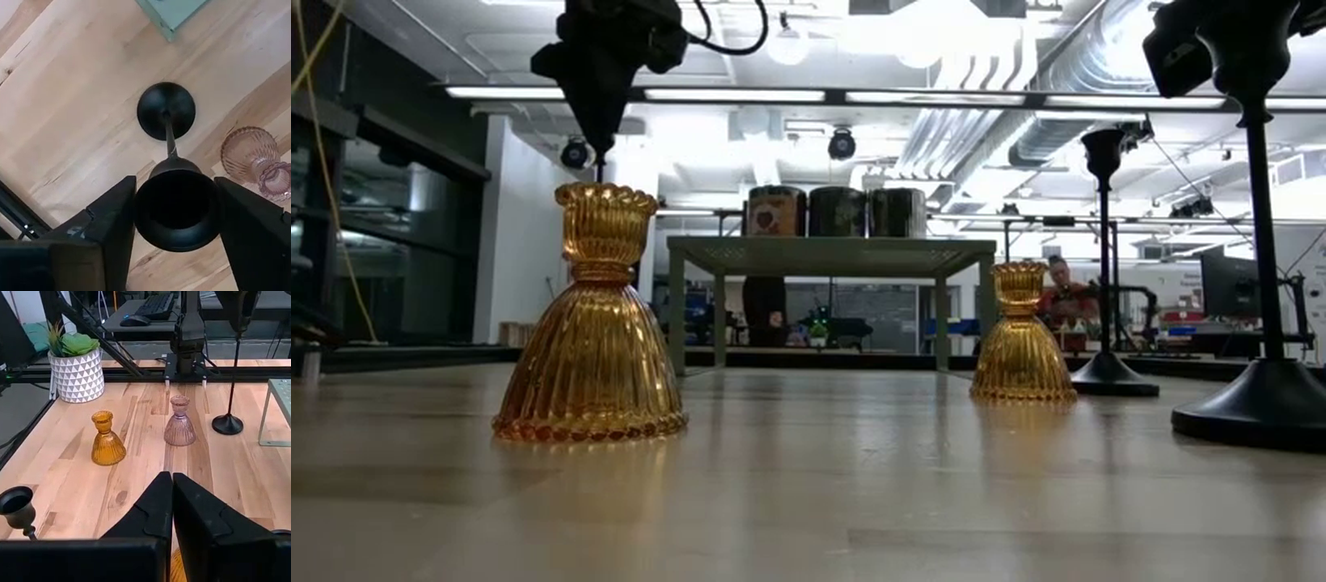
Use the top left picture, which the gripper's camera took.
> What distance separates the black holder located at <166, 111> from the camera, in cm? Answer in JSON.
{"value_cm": 31.3}
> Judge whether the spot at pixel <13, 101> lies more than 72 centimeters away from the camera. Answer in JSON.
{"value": false}
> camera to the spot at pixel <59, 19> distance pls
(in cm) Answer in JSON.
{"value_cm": 30.8}
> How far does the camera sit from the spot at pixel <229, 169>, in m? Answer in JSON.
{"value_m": 0.318}
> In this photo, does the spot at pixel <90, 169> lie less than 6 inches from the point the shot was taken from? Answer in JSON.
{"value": false}
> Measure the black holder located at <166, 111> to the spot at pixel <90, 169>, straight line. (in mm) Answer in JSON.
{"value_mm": 130}
